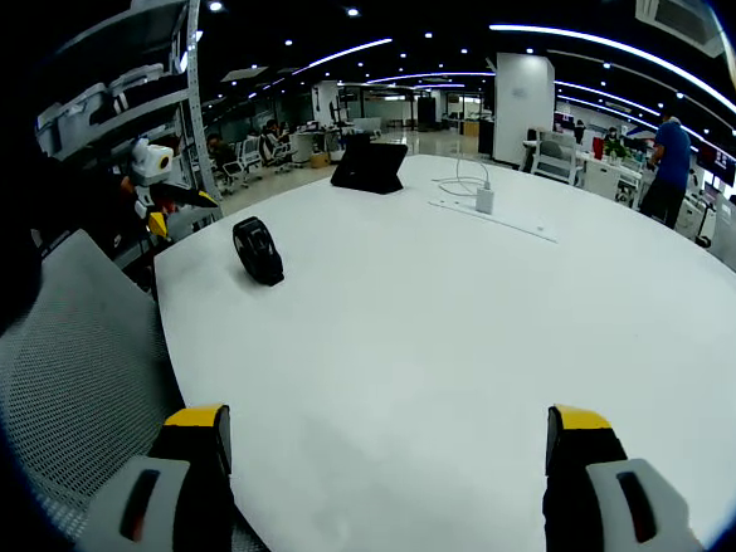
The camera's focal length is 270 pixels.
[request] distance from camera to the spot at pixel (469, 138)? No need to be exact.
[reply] That's 5.2 m.
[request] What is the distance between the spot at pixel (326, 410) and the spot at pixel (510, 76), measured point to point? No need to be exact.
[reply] Estimated: 6.0 m.
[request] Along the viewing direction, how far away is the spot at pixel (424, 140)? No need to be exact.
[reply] About 5.1 m from the camera.
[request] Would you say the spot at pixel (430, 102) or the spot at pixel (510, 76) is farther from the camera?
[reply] The spot at pixel (430, 102).
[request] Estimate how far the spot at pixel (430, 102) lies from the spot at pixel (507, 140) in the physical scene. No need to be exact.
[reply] Close to 2.2 m.
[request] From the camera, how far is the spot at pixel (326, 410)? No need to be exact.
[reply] Its depth is about 0.2 m.
